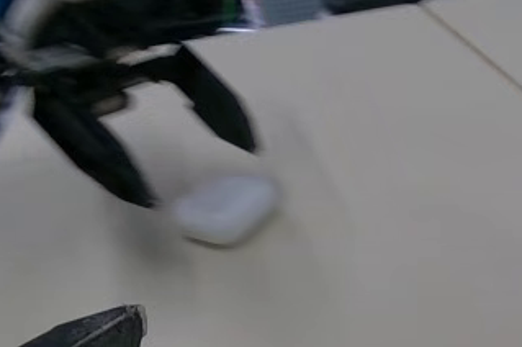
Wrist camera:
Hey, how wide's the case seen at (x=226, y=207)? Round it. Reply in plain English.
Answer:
About 6 centimeters across.
